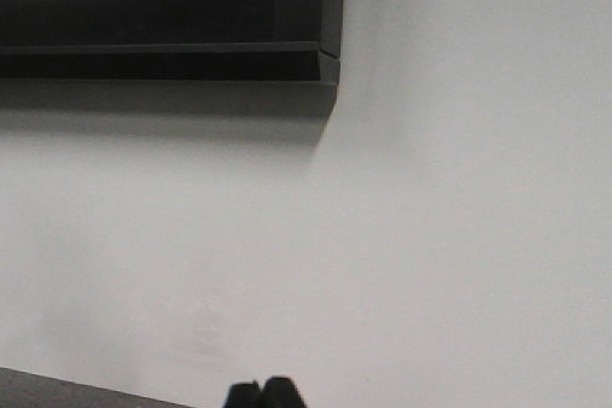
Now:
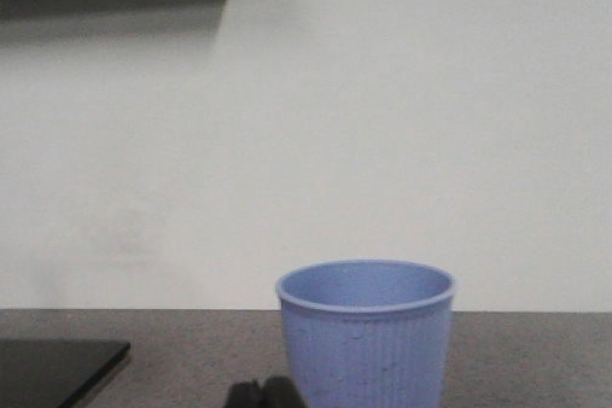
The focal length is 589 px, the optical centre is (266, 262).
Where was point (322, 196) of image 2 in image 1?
[411, 329]
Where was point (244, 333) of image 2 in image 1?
out of view
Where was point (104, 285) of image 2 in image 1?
[175, 380]
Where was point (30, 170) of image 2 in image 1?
[117, 259]
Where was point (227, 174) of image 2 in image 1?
[311, 291]
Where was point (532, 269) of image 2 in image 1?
out of view
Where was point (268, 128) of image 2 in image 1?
[360, 251]
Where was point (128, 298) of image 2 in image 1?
[197, 397]
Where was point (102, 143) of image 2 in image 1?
[188, 242]
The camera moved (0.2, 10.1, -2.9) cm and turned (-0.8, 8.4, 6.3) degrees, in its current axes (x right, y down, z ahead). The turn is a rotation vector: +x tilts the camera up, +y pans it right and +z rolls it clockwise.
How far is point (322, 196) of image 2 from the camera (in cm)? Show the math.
Match in image 1: (411, 329)
Lens distortion: small
With the camera's turn undone = (411, 329) rotated by (0.8, -8.4, -6.3) degrees = (328, 308)
Parallax in y = 308 - 196 = 112 px
Pixels from centre = 308 - 262 = 46 px
Depth = (focal length * move down - pixels from centre * move ahead) / parallax = (589 * 10.1 - 46 * (-2.9)) / 112 = (5948.9 - (-133.4)) / 112 = 6082.3 / 112 = 54.3 cm
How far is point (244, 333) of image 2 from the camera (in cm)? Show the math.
Match in image 1: out of view, so can't triangulate
Depth by eye ≈ 52.0 cm
